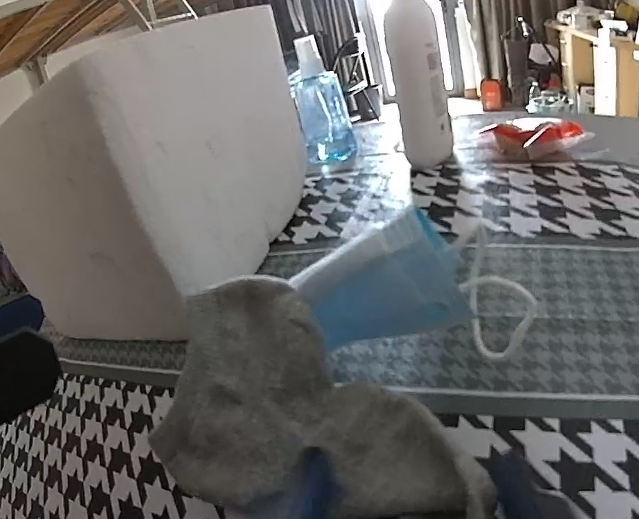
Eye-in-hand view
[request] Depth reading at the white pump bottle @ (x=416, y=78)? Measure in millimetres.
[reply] About 303 millimeters.
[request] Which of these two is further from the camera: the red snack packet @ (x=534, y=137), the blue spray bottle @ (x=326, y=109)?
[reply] The blue spray bottle.
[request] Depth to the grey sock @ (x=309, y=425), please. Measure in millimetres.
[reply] About 117 millimeters.
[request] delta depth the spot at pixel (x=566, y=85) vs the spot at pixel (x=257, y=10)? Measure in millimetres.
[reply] About 2004 millimeters.
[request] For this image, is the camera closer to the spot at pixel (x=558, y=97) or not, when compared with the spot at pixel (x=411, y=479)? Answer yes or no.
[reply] No.
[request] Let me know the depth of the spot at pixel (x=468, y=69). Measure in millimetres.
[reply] About 3389 millimeters.
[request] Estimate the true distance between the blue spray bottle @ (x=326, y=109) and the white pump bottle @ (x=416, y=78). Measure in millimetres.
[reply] About 111 millimeters.
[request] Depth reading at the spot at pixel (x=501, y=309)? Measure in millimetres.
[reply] About 179 millimeters.
